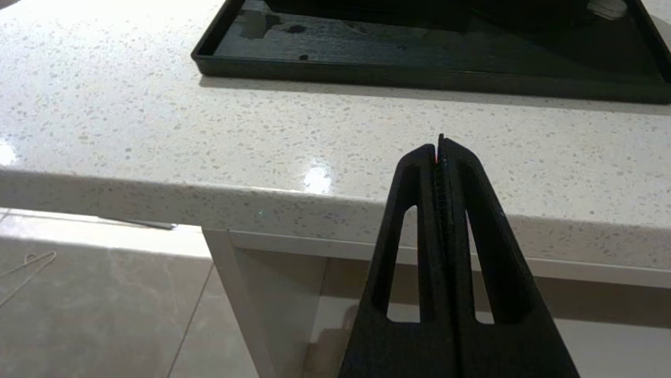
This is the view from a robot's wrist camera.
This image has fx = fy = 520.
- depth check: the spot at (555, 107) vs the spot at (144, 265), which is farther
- The spot at (144, 265), I'd say.
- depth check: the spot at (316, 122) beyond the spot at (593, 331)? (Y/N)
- N
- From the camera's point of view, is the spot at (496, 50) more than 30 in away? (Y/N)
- N
